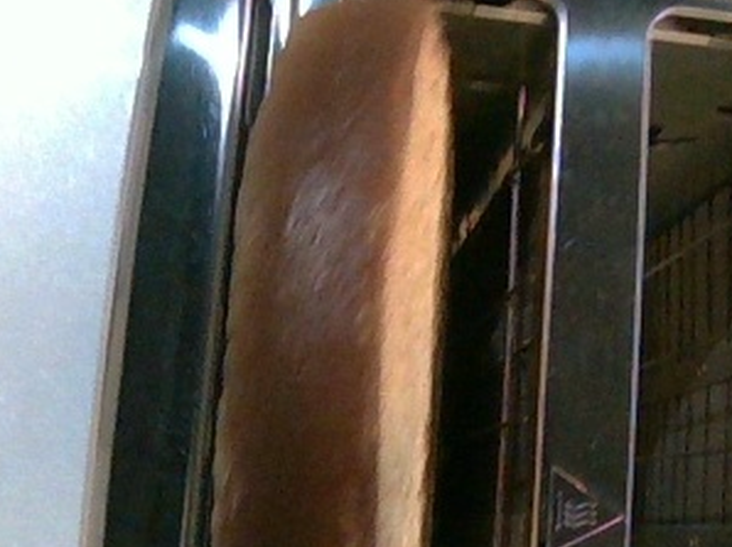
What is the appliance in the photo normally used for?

It is normally used for toasting slices of bread.

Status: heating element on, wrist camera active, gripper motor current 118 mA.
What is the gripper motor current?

The gripper motor current is 118 mA.

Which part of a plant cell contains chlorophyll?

The chloroplast

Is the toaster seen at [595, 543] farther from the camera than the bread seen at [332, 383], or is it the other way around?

the toaster

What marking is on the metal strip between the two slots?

It has a triangle with wavy lines inside it, like a hot surface warning.

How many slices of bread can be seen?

There is one slice of bread in view.

